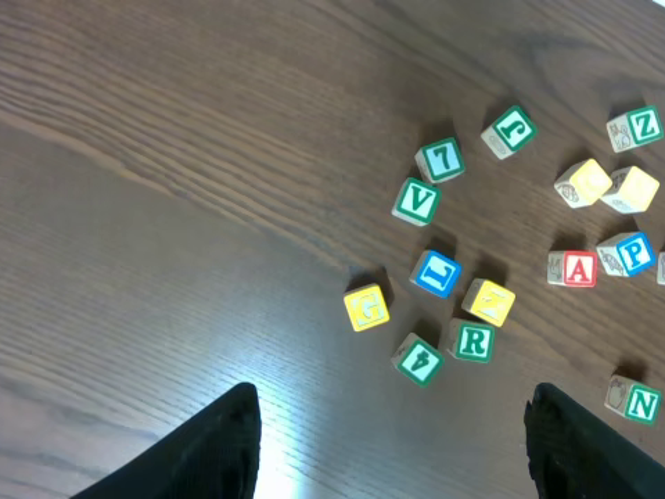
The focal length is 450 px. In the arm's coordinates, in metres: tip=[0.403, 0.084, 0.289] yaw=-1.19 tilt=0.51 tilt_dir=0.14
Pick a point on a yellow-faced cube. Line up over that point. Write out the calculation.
Yellow-faced cube: at (363, 300)
Going straight down, the gripper lands at: (343, 306)
Gap right in the picture: about 0.016 m
Gap up in the picture: about 0.005 m
Picture right, in the arm's axes = (cos(yaw), sin(yaw)) = (cos(-1.19), sin(-1.19)) = (0.372, -0.928)
Picture up, in the arm's axes = (-sin(yaw), cos(yaw)) = (0.928, 0.372)
Move = gap right * picture right + gap up * picture up = 0.016 * (0.372, -0.928) + 0.005 * (0.928, 0.372) = (0.011, -0.013) m
New position = tip + move = (0.403, 0.084) + (0.011, -0.013) = (0.414, 0.071) m
Length of the move = sqrt(0.011^2 + (-0.013)^2) = 0.017 m
Lined up to begin with (within 0.02 m)? 0.017 < 0.02, so yes
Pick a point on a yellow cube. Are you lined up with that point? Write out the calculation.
Yellow cube: at (489, 298)
Going straight down, the gripper lands at: (343, 306)
Gap right in the picture: about 0.120 m
Gap up in the picture: about 0.007 m
Picture right, in the arm's axes = (cos(yaw), sin(yaw)) = (cos(-1.19), sin(-1.19)) = (0.372, -0.928)
Picture up, in the arm's axes = (-sin(yaw), cos(yaw)) = (0.928, 0.372)
Move = gap right * picture right + gap up * picture up = 0.120 * (0.372, -0.928) + 0.007 * (0.928, 0.372) = (0.051, -0.109) m
New position = tip + move = (0.403, 0.084) + (0.051, -0.109) = (0.454, -0.025) m
Length of the move = sqrt(0.051^2 + (-0.109)^2) = 0.120 m
Lined up (within 0.02 m)? 0.120 >= 0.02, so no
